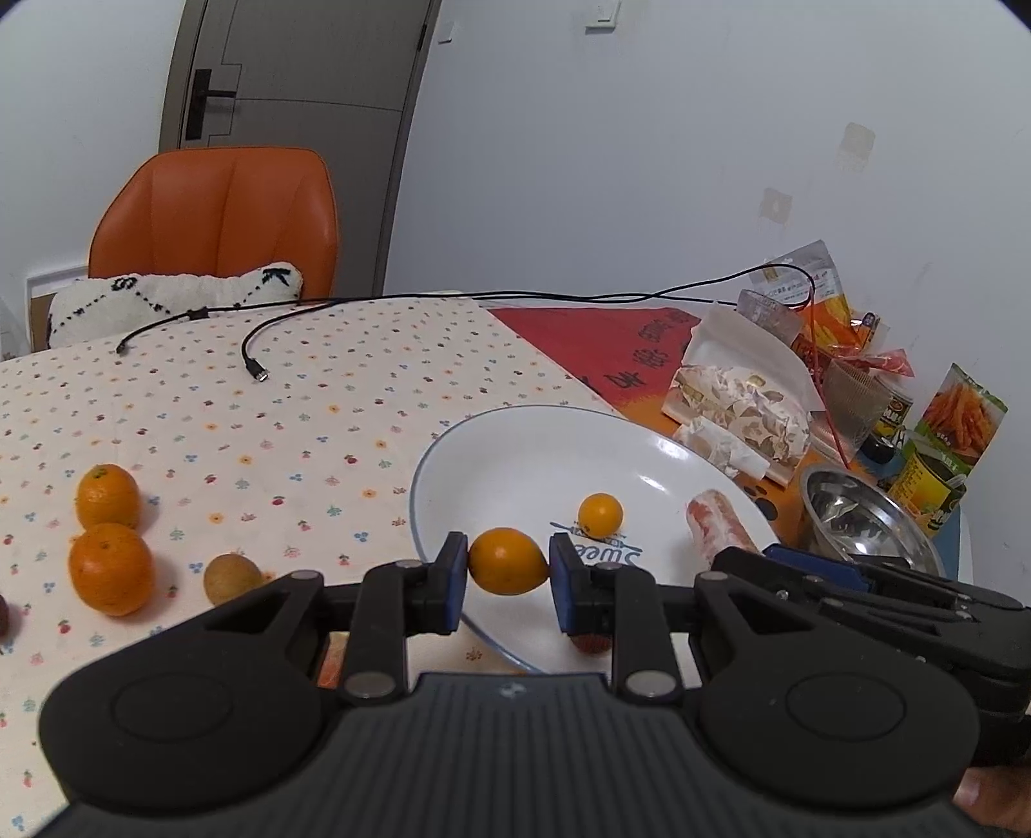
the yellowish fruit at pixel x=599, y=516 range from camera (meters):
0.261
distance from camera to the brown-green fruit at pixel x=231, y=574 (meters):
0.172
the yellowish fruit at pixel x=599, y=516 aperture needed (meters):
0.026
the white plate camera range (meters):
0.292
